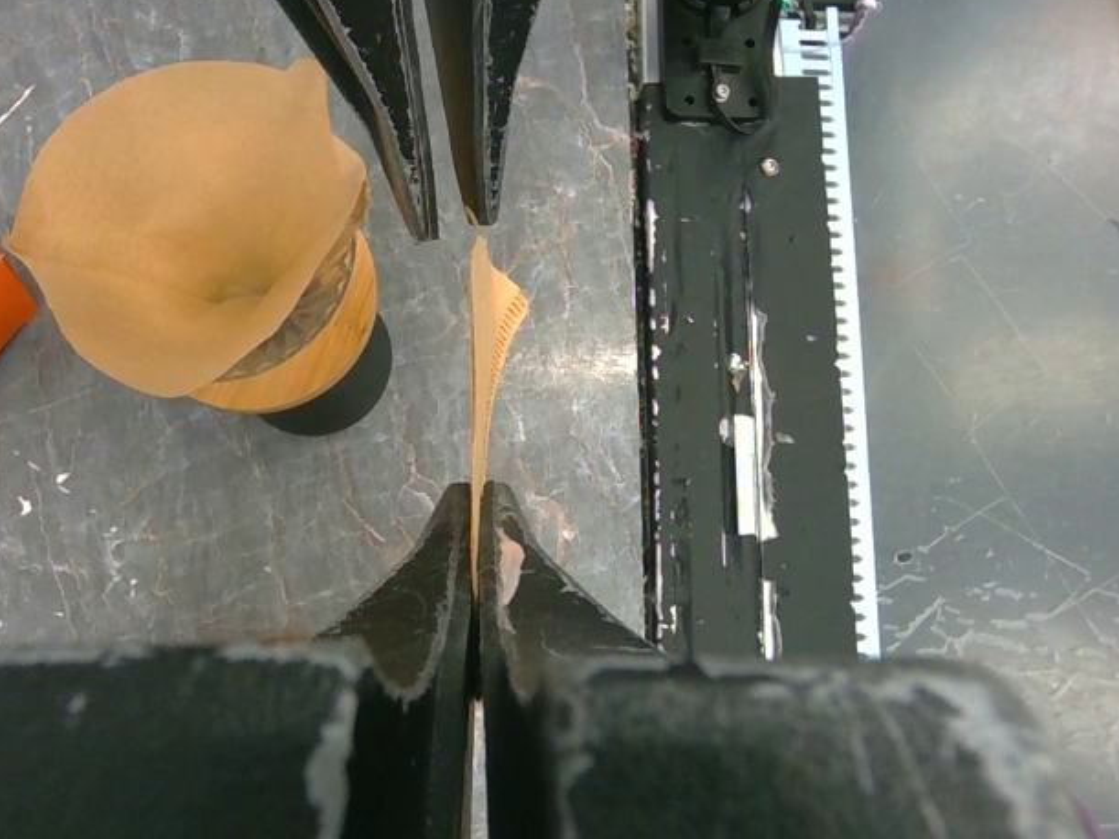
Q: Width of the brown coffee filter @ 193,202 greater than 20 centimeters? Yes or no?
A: no
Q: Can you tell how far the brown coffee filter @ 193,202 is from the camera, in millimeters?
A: 287
